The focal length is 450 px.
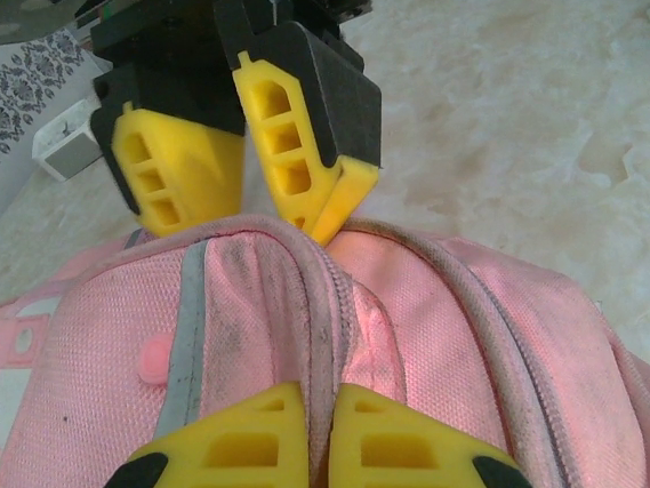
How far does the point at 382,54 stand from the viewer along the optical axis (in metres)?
0.445

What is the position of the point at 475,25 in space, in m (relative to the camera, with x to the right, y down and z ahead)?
(0.139, -0.202, 0.415)

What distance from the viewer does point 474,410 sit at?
99 mm

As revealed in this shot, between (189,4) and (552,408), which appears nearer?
(552,408)

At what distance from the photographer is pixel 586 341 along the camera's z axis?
120mm

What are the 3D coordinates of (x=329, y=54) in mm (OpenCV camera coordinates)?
(1, -53, 126)

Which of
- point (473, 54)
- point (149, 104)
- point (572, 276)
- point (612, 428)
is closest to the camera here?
point (612, 428)

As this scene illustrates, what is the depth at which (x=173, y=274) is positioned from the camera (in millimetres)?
124

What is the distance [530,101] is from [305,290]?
30.0 cm

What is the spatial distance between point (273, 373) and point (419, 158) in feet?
0.856

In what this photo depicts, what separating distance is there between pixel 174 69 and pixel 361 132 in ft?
0.240

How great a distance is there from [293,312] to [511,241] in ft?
0.665

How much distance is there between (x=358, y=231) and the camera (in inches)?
5.77

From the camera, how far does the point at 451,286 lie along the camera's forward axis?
119 mm

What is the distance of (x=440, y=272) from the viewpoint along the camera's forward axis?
0.405 ft

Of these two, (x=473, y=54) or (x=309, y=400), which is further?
(x=473, y=54)

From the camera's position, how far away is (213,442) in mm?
69

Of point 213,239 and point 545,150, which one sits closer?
point 213,239

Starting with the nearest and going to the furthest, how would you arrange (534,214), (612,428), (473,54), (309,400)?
1. (309,400)
2. (612,428)
3. (534,214)
4. (473,54)

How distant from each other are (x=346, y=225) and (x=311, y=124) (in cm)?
3.9

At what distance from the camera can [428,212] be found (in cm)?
29.9

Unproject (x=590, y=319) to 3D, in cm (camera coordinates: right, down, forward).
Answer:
(7.5, 2.1, 12.7)

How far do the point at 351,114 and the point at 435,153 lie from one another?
210 mm
